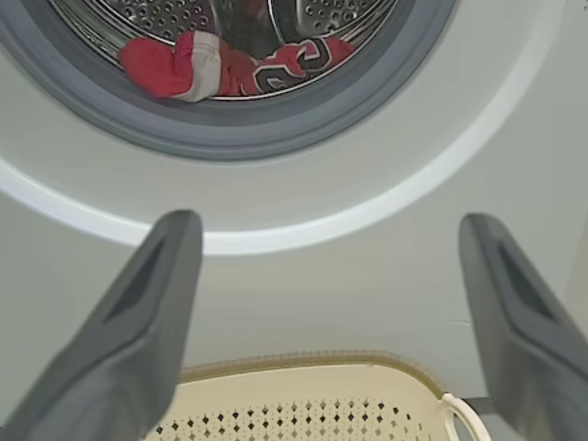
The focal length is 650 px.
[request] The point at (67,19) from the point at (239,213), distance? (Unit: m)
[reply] The point at (239,213) lies at a distance from the point at (67,19) of about 0.192 m.
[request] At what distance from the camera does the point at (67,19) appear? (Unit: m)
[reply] From the viewpoint of this photo, the point at (67,19) is 0.464 m away.
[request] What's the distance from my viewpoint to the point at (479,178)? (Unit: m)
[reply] The range from the camera to the point at (479,178) is 0.480 m.
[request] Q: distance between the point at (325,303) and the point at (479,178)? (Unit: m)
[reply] From the point at (325,303) to the point at (479,178) it is 0.163 m.
